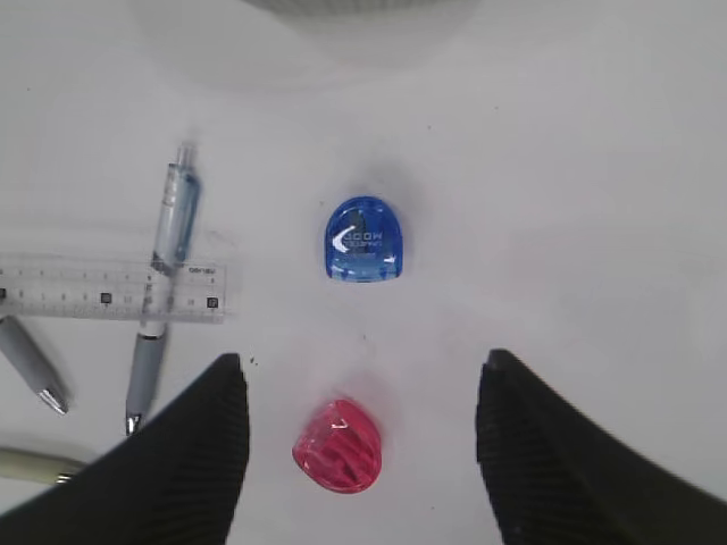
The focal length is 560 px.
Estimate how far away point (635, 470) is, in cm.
7.5
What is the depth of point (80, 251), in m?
0.276
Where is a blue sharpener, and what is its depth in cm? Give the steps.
Pixel: (364, 240)
Edge pixels: (363, 196), (363, 282)
Span in the image = 282 − 196 = 86 px
True span ≈ 4.0 cm
Depth = focal length × true span / span in the image = 560 × 4.0 / 86 = 26.0 cm
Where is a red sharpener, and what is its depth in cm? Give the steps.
Pixel: (340, 444)
Edge pixels: (317, 481), (370, 415)
Span in the image = √((370 − 317)² + (481 − 415)²) = 85 px
True span ≈ 4.0 cm
Depth = focal length × true span / span in the image = 560 × 4.0 / 85 = 26.4 cm
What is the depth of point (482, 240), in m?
0.272
